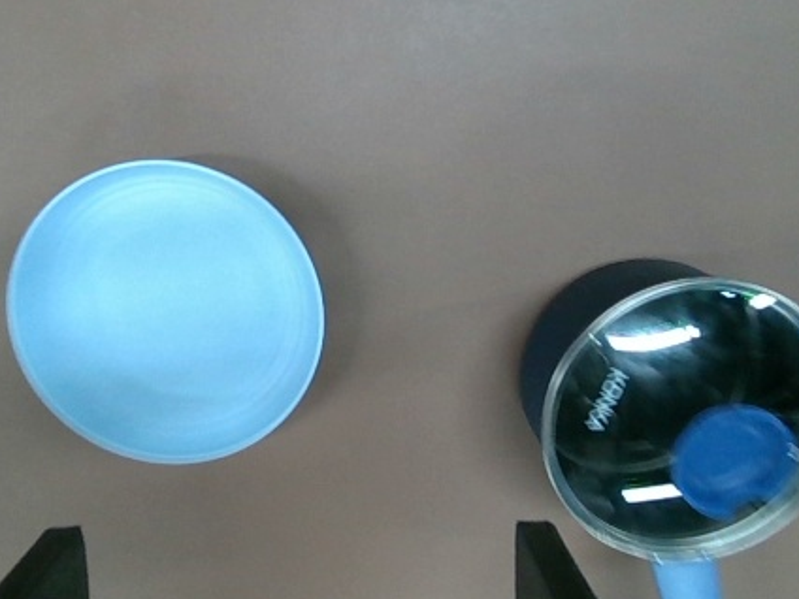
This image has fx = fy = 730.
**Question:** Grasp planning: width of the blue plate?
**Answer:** roughly 7.8 inches

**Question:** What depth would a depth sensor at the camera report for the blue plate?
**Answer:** roughly 18.6 inches

